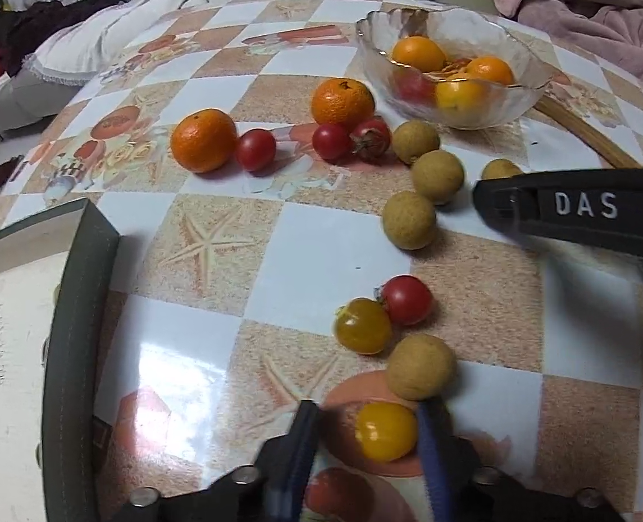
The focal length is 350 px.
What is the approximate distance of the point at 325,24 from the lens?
11.66 inches

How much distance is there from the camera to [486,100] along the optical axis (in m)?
0.157

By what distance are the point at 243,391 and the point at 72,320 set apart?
88mm

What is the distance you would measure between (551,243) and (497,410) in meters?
0.095

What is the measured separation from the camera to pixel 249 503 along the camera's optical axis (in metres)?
0.066

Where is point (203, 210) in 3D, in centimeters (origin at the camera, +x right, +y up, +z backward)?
(-6.3, 2.8, -17.7)

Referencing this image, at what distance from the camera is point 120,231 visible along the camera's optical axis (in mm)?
178

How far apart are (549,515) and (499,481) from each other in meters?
0.016

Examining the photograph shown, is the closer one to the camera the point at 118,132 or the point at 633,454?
the point at 633,454

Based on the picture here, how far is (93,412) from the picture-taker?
0.127 metres

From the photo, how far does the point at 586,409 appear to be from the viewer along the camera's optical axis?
0.357 feet

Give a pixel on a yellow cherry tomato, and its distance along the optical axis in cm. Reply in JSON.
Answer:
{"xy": [384, 432], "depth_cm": 10.2}

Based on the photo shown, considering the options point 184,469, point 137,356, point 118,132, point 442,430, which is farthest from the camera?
point 118,132

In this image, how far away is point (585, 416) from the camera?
0.353 feet

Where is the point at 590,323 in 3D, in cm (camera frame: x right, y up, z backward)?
(13.0, -2.5, -12.9)

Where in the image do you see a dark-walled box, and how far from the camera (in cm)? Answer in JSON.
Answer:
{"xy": [78, 358], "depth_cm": 12.6}

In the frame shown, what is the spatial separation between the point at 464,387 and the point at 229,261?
0.117m

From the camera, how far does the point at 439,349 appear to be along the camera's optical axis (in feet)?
0.366

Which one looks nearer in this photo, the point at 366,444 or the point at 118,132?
the point at 366,444
